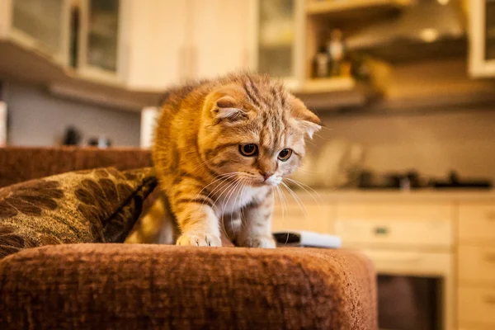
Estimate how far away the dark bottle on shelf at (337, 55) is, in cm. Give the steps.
Edge pixels: (336, 28), (336, 76)
Physical size ≈ 28.7 cm
Size in pixels = 76 - 28 = 48 px
Focal length ≈ 510 px
Depth = focal length * physical size / size in pixels = 510 * 28.7 / 48 = 304.9 cm
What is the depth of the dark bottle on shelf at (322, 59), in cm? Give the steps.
Edge pixels: (321, 45), (321, 77)
Physical size ≈ 19.9 cm
Size in pixels = 77 - 45 = 32 px
Depth = focal length * physical size / size in pixels = 510 * 19.9 / 32 = 317.2 cm
